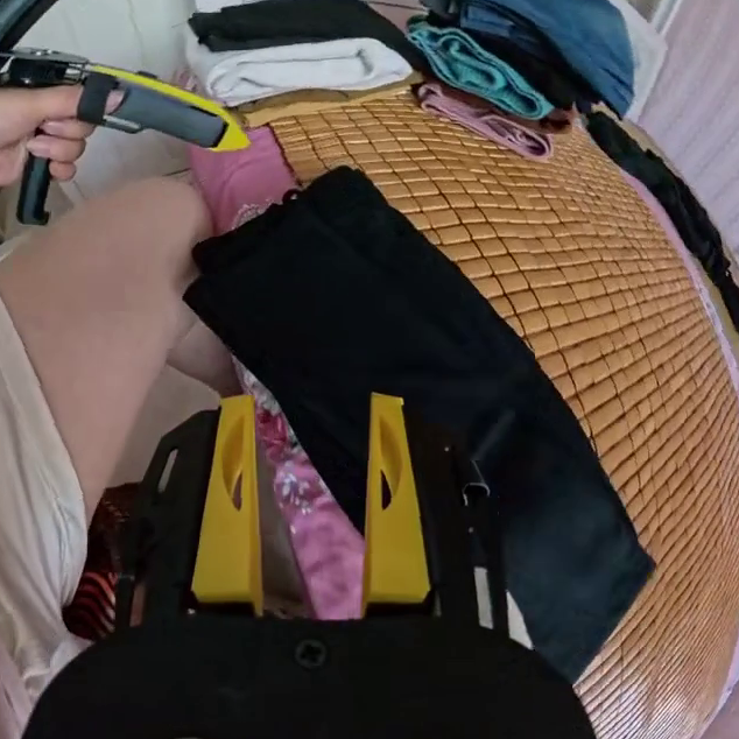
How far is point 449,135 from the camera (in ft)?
1.57

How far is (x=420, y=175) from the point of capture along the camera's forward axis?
0.41 metres

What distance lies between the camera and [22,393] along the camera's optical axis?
141mm

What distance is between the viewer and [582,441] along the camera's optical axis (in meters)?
0.29

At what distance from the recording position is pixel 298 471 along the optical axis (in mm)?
271

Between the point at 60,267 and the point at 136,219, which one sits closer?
the point at 60,267

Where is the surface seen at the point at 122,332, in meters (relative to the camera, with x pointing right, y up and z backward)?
(-0.219, 0.038, -0.239)

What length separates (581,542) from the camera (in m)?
0.26

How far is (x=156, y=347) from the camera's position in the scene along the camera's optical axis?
0.29 m

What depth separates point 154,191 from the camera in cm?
27.6

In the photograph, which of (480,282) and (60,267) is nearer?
(60,267)

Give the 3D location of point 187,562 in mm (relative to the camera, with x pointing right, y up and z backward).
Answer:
(-37, -41, -54)

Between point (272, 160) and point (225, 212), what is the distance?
0.10 metres

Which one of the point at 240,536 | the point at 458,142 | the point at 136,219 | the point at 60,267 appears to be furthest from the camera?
the point at 458,142

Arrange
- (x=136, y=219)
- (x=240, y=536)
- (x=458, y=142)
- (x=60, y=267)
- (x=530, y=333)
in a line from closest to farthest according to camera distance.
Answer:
1. (x=240, y=536)
2. (x=60, y=267)
3. (x=136, y=219)
4. (x=530, y=333)
5. (x=458, y=142)

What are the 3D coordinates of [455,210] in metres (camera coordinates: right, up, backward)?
(0.116, 0.204, -0.399)

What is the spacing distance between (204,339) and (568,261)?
0.52 meters

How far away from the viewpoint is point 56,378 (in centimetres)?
17.2

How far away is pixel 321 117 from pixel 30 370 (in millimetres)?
511

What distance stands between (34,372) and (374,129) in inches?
20.91

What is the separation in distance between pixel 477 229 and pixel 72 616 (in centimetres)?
63.1

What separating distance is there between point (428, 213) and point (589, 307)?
0.26 meters

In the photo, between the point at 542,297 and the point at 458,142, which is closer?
the point at 542,297
